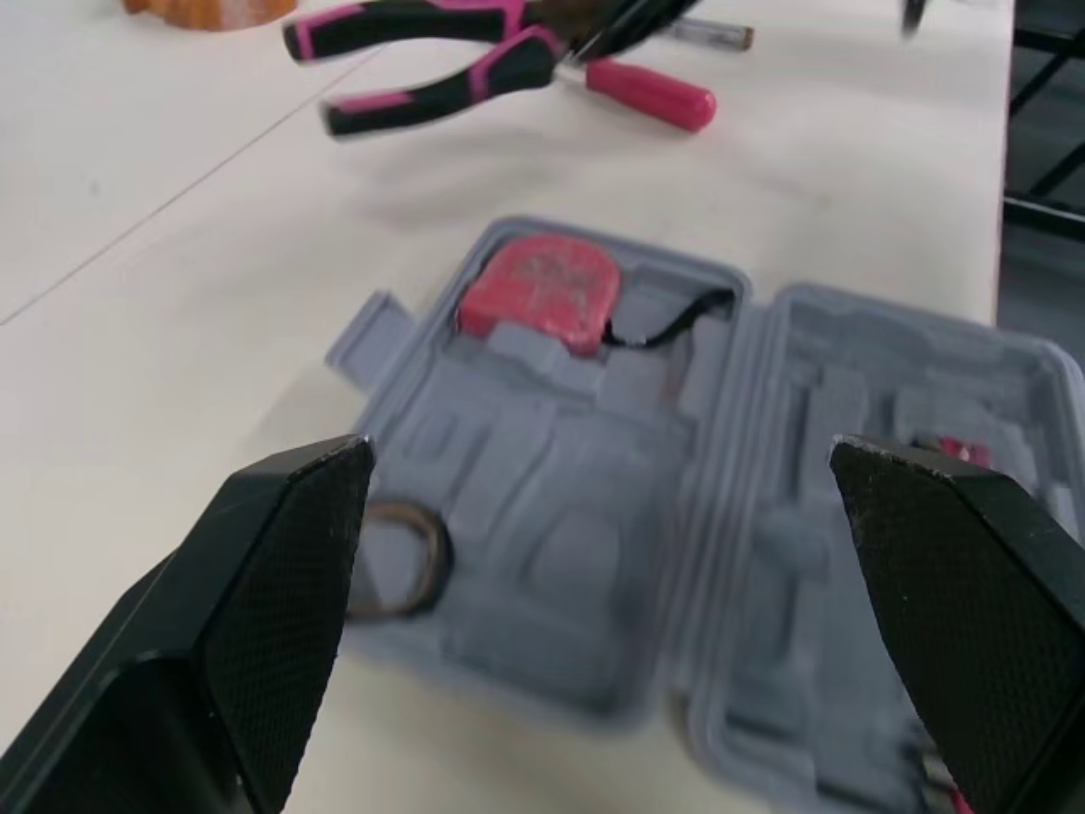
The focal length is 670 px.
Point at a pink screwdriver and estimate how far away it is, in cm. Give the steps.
Location: (655, 92)
Endpoints: (642, 112), (658, 71)
Size in the image = √((658 - 642)² + (112 - 71)²) = 44 px
Physical size ≈ 2.5 cm
Distance from the camera = focal length × physical size / size in the image = 670 × 2.5 / 44 = 38.1 cm
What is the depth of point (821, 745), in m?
0.18
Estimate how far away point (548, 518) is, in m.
0.22
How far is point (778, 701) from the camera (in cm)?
18.7
